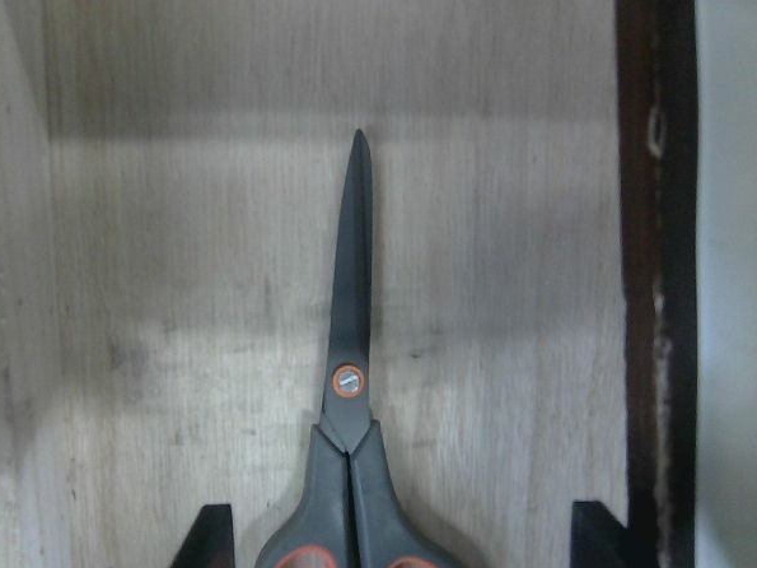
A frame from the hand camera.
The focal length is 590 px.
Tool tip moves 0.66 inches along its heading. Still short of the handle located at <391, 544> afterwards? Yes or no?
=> Yes
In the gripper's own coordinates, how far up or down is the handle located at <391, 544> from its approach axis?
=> 1.0 inches down
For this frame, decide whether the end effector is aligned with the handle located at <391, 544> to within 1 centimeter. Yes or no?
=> No
